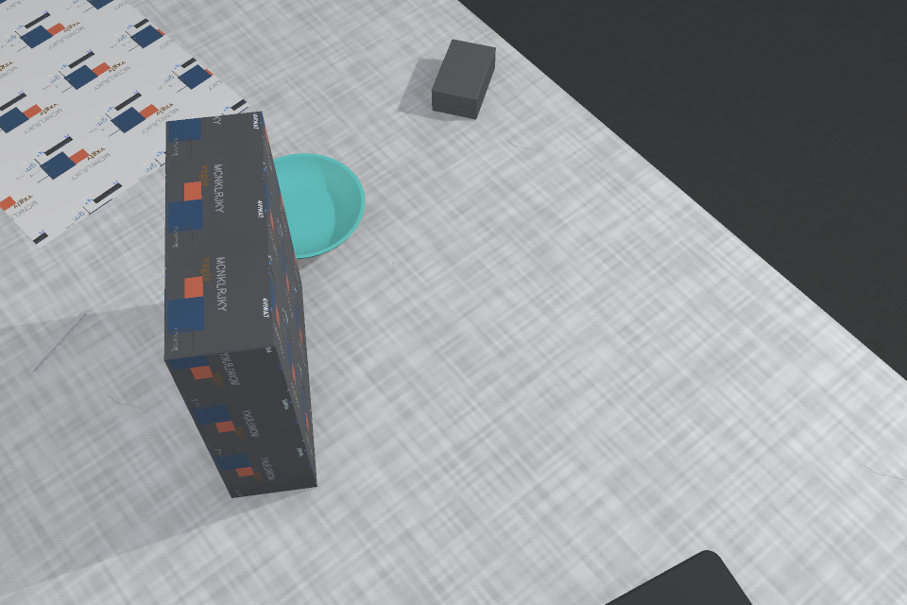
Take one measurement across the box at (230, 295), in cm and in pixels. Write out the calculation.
Real span ≈ 24.9 cm
Endpoints: (217, 116), (246, 495)
Span in the image = √((246 - 217)² + (495 - 116)²) = 380 px
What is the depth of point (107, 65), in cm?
92.1
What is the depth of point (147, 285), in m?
0.798
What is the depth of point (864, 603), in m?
0.666
